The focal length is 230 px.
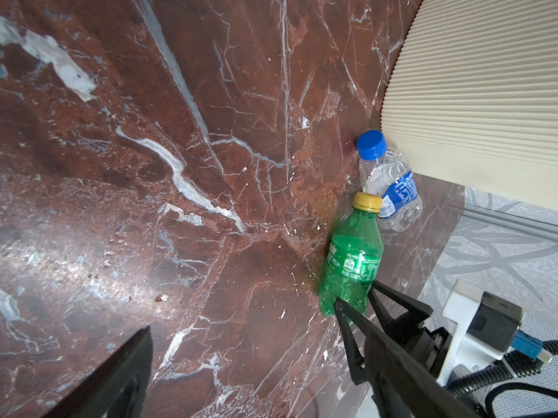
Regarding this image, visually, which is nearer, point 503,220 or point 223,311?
point 223,311

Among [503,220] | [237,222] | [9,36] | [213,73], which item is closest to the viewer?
[9,36]

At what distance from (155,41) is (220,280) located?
0.18 m

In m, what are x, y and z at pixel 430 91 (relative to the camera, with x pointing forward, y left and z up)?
(0.275, -0.166, 0.121)

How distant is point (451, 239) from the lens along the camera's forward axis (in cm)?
84.5

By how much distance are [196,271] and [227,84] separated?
0.14m

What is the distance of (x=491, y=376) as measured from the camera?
24.4 centimetres

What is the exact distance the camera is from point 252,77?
182 mm

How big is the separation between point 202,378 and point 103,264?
0.541 feet

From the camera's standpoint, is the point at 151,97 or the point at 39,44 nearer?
the point at 39,44

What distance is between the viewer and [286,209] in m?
0.25

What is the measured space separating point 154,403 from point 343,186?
0.971ft

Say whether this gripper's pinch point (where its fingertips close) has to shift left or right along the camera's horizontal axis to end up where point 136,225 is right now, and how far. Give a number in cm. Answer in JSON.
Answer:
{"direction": "left", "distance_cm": 9.0}

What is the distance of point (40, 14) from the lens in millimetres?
100

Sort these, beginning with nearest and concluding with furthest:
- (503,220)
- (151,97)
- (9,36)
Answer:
1. (9,36)
2. (151,97)
3. (503,220)

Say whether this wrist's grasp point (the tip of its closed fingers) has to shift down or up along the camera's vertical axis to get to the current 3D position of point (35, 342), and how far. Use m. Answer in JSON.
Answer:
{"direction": "down", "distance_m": 0.027}

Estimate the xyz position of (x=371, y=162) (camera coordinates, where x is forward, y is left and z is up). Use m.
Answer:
(0.295, -0.110, 0.053)

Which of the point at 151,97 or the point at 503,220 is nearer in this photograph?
the point at 151,97

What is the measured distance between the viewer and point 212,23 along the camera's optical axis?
0.15m

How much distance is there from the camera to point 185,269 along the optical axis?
190 mm

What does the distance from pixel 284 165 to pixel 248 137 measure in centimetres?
5.0

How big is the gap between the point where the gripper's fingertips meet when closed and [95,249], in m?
0.12

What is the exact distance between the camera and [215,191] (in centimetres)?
18.9

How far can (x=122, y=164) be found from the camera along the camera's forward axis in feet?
0.46

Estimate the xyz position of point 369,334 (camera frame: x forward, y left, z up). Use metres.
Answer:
(0.096, -0.035, -0.046)

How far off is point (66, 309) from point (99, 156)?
95mm

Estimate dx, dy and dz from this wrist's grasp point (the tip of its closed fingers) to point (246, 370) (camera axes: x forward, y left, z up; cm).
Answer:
(19.3, 3.2, -13.6)
